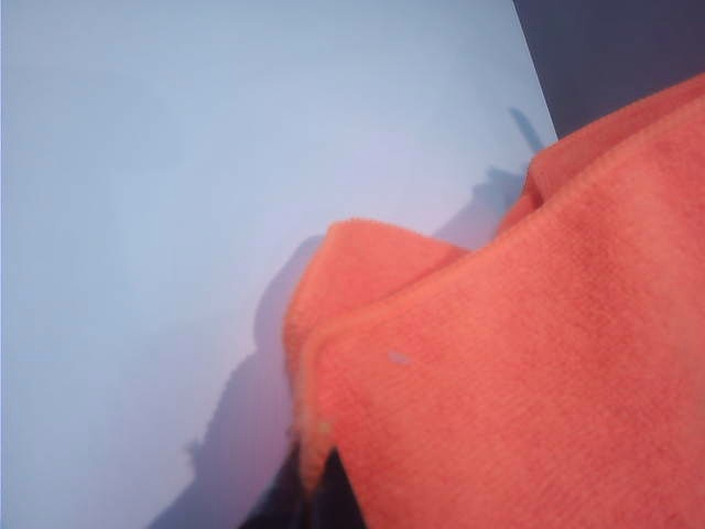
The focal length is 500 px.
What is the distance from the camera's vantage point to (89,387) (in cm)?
11.1

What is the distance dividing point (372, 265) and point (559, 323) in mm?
61

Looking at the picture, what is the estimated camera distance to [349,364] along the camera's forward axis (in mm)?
134

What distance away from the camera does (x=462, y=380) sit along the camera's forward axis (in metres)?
0.14

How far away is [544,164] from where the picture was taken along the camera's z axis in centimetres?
21.8

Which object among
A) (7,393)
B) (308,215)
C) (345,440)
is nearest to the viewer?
(7,393)

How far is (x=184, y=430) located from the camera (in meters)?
0.12

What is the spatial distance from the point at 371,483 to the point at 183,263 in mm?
77

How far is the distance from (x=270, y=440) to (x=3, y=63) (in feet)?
0.42

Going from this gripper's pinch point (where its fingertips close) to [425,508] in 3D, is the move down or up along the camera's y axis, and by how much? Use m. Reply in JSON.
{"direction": "down", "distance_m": 0.023}

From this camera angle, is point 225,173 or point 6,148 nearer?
point 6,148

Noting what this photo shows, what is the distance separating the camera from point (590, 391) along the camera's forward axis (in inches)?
5.80

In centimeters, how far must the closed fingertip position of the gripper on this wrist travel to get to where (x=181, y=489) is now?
3.6

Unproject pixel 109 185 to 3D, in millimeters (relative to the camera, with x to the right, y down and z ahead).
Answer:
(-70, -22, 140)

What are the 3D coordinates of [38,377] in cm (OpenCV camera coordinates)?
(-6.9, 2.4, 10.6)

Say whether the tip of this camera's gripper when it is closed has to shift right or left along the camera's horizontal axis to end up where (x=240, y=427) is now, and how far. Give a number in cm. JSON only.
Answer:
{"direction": "left", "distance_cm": 2.1}

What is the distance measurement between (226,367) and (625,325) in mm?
116

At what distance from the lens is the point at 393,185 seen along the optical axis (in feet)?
0.72

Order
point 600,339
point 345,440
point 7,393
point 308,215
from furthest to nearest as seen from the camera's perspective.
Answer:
point 308,215 > point 600,339 > point 345,440 > point 7,393

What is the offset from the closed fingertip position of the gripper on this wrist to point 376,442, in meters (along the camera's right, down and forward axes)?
(0.013, 0.007, 0.031)

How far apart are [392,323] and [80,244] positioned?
84 mm

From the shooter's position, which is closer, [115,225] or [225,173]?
[115,225]

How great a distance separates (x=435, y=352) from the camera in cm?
14.4

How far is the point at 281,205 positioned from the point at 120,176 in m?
0.05

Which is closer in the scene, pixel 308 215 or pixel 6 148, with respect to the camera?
pixel 6 148

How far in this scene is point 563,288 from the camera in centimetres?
15.2

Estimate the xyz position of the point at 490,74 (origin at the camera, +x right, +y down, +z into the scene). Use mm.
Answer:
(94, -140, 368)
